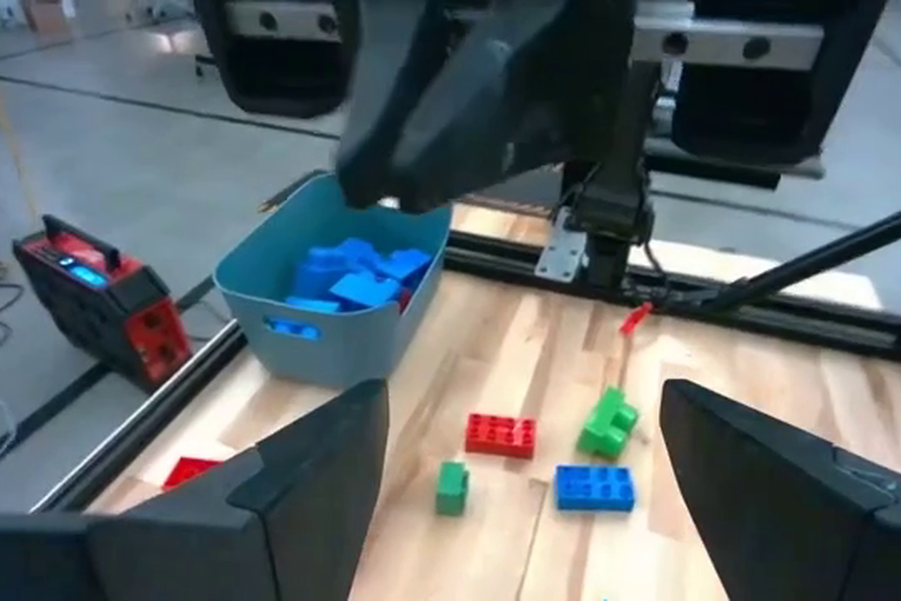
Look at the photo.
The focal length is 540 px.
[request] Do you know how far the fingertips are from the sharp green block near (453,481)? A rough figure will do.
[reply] The fingertips are 36 cm from the sharp green block near (453,481).
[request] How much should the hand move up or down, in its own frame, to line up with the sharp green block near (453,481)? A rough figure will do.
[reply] The gripper's vertical error to the sharp green block near (453,481), expressed in its own frame, is 23 cm down.
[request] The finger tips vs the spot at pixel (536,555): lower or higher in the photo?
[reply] In the photo, the finger tips appear higher than the spot at pixel (536,555).
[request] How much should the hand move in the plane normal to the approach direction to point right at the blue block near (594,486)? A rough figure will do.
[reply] The alignment correction needed for the blue block near (594,486) in gripper coordinates is 9 cm to the right and 24 cm down.
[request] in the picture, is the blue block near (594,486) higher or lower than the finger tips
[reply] The blue block near (594,486) is lower in the picture.
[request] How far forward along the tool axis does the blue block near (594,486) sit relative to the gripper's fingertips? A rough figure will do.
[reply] Roughly 28 cm ahead of the tips.
